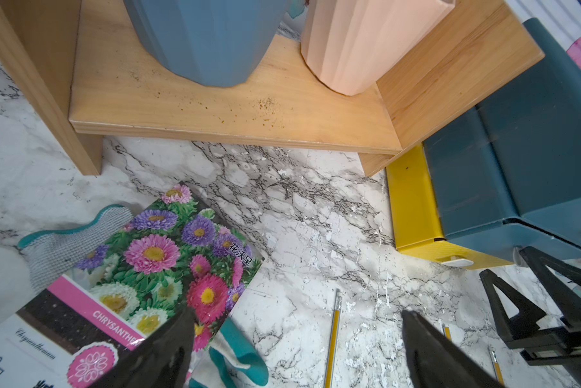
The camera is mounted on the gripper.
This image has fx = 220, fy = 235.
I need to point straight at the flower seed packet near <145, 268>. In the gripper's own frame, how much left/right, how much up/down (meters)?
Move the gripper 0.120 meters to the left and 0.036 meters down.

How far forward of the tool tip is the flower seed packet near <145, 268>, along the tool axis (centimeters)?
Around 6.8 centimeters forward.

